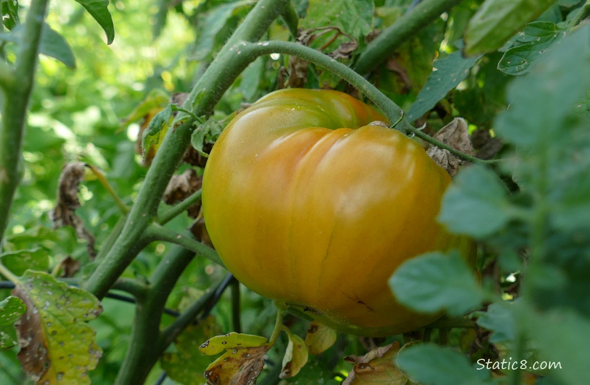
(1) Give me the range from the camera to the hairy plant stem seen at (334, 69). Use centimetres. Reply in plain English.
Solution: About 30.9 cm from the camera.
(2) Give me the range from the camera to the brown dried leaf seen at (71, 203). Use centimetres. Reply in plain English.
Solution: About 38.2 cm from the camera.
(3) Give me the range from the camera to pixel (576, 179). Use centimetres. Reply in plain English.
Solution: About 18.7 cm from the camera.
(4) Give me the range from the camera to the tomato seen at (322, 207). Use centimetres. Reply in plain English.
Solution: About 26.4 cm from the camera.
